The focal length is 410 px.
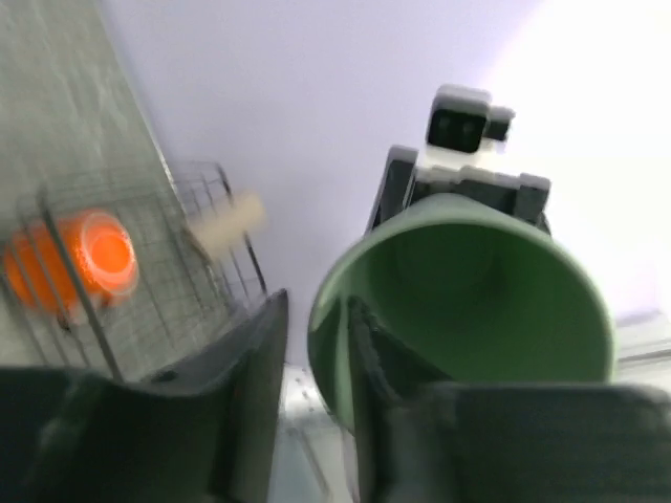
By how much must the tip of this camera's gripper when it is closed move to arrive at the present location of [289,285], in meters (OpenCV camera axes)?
(-0.087, 0.048, 0.720)

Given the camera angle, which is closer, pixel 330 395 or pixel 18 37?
pixel 330 395

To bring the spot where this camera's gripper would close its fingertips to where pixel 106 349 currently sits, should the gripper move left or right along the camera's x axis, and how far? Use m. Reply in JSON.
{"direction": "left", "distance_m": 0.213}

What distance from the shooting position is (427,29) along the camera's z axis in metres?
0.696

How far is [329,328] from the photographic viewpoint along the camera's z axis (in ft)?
0.489

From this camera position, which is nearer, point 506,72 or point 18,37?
point 18,37

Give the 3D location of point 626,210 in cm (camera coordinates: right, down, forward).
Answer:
(57.0, -8.6, 79.2)

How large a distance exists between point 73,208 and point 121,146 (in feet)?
0.581

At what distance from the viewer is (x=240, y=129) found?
0.785 meters

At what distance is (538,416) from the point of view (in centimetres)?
3.1

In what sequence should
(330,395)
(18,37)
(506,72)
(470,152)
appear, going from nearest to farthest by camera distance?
1. (330,395)
2. (470,152)
3. (18,37)
4. (506,72)

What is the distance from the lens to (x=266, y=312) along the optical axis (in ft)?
0.393

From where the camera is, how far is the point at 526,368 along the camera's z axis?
153 millimetres

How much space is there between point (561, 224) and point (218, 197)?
69.0 centimetres

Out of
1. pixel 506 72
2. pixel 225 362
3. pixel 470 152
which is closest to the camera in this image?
pixel 225 362

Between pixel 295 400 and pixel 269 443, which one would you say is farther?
pixel 295 400

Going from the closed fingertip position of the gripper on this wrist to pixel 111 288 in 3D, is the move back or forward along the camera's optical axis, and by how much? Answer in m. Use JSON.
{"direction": "forward", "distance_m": 0.264}

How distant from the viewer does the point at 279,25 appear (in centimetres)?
72.3

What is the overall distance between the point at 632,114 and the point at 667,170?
13.1cm

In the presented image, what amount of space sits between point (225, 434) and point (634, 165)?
930 millimetres

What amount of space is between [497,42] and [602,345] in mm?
719

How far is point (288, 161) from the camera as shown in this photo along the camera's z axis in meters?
0.791

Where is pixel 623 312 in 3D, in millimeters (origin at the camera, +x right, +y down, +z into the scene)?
(612, 124, 859)

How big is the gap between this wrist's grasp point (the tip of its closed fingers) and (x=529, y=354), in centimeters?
8.3

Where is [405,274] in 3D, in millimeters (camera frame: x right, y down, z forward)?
(41, 11, 235)

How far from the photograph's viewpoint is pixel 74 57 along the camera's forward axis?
0.626 meters

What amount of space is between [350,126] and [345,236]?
0.690 ft
